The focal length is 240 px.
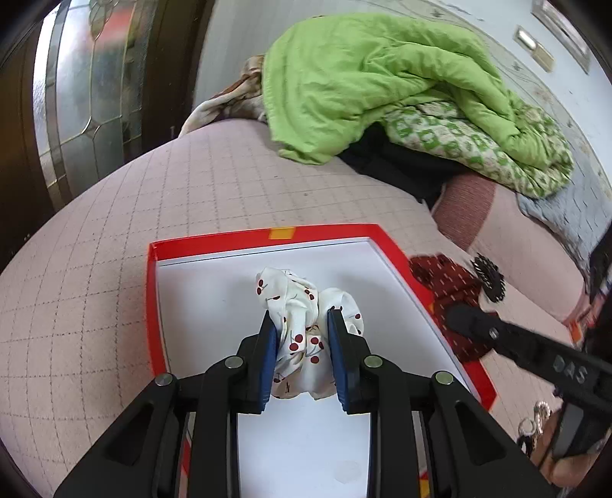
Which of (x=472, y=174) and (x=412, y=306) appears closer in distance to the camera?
(x=412, y=306)

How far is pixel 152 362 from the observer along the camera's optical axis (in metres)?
0.11

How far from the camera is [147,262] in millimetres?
150

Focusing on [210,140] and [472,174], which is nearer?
[210,140]

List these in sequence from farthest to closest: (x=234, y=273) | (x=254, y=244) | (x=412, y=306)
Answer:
(x=412, y=306) → (x=254, y=244) → (x=234, y=273)

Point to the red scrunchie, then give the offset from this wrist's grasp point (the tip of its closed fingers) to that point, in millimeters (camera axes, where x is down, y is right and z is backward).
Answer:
[447,284], offset (-16, 98, -8)

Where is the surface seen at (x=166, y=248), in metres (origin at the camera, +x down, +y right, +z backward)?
(-0.007, -0.116, -0.175)

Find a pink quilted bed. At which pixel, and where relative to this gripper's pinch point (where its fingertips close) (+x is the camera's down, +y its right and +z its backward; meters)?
(115, 215), offset (-0.083, -0.218, -0.074)

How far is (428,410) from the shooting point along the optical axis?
0.06 metres

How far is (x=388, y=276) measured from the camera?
0.27m

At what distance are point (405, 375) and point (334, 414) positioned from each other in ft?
0.34

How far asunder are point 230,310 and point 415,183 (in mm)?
471

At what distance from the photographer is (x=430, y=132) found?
37.6 centimetres

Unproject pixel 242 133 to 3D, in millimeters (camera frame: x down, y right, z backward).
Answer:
(-240, -120, -404)

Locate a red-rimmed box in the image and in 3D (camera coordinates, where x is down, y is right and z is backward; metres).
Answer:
(214, 243), at (-0.011, -0.078, -0.197)

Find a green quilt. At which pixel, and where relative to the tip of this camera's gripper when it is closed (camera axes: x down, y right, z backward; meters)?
[367,84], offset (-0.339, 0.113, -0.194)

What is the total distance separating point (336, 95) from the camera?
33.1 cm

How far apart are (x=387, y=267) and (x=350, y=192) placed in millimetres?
153

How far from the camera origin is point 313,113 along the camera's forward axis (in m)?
0.35

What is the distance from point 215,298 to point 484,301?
0.42 meters

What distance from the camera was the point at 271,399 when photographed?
13.7 centimetres
